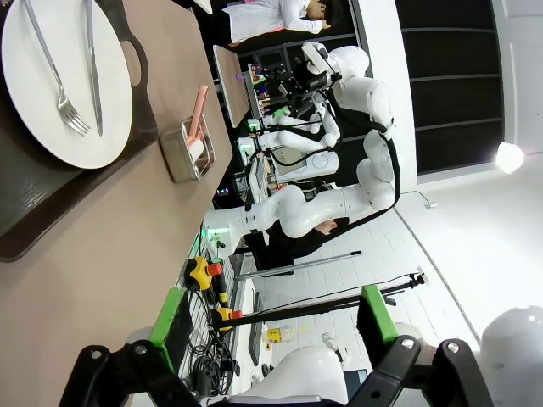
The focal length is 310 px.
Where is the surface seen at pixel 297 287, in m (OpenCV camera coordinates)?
(0.333, 0.987, 3.775)

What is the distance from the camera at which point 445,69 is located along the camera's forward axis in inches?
159.27

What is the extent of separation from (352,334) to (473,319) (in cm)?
128.4

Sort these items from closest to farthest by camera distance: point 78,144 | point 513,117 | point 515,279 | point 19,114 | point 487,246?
1. point 19,114
2. point 78,144
3. point 515,279
4. point 487,246
5. point 513,117

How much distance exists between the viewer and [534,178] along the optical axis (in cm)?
387.0

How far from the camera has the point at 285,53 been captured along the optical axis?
436.7 centimetres

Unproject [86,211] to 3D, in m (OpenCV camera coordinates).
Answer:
(-0.216, 0.004, 0.317)

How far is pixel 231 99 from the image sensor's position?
212.9 centimetres

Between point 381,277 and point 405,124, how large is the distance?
98.29 inches

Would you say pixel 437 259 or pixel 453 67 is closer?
pixel 437 259

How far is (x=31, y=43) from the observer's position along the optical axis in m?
0.212

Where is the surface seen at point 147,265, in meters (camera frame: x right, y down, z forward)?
(-0.185, 0.086, 0.433)

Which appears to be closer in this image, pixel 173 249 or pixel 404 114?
pixel 173 249

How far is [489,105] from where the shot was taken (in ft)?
13.832

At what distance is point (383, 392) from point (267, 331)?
5.200 ft

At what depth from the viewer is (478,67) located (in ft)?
12.967

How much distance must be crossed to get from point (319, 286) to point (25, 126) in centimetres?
370.5

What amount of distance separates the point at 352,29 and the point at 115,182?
4.710m

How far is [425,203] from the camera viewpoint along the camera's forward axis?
440.0 centimetres

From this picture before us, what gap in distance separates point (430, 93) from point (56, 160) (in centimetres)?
517.1

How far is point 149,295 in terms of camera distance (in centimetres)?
41.7

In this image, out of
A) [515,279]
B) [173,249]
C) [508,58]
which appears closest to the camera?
[173,249]

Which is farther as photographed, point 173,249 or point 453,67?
point 453,67
